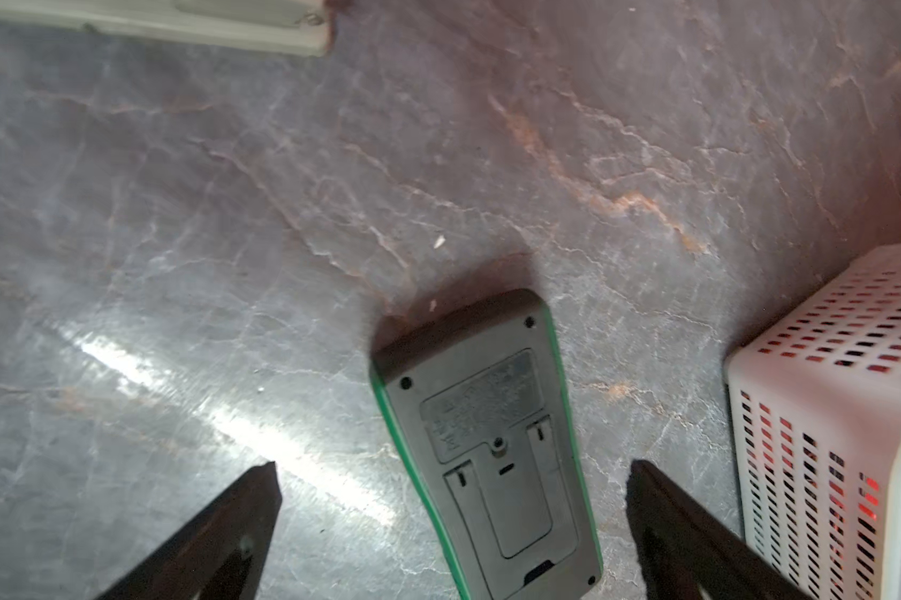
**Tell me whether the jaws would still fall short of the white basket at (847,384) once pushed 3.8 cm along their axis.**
Yes

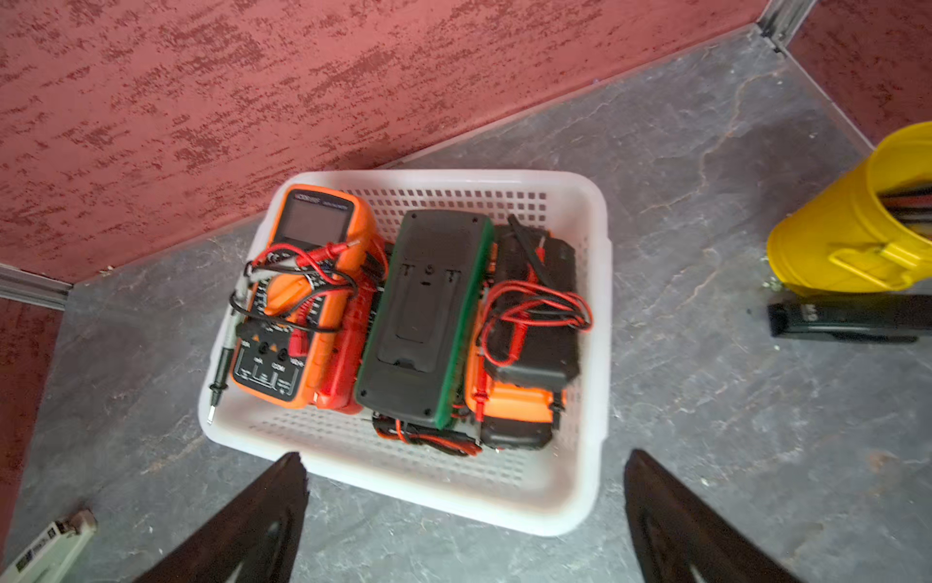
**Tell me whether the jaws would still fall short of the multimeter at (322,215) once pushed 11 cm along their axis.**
Yes

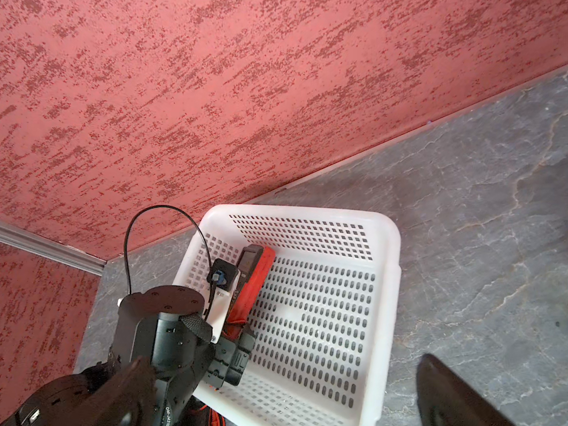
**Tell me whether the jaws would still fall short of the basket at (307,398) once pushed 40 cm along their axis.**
No

